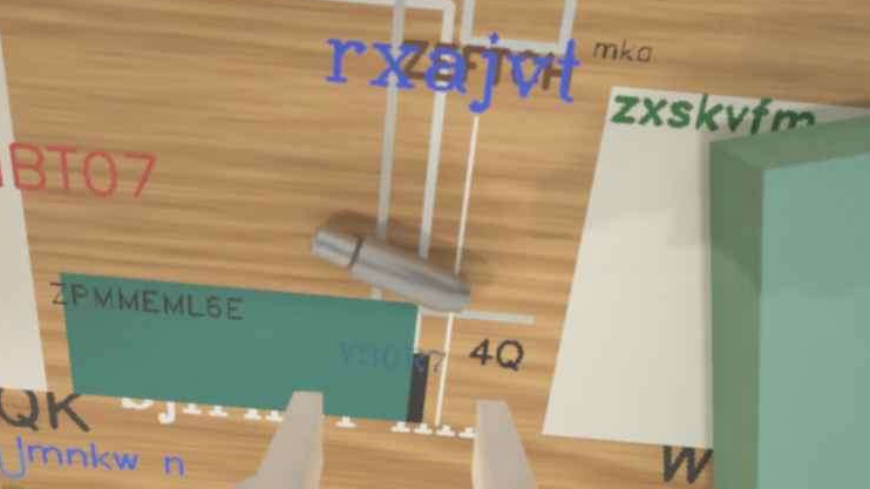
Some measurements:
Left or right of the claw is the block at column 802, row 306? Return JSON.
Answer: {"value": "right"}
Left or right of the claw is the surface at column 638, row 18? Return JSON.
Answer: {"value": "right"}
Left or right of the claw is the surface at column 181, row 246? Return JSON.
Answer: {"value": "left"}
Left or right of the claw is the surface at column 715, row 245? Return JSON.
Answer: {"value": "right"}
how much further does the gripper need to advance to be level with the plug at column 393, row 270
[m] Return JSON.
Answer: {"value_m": 0.055}
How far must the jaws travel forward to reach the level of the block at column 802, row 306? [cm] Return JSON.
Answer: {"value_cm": 3.9}
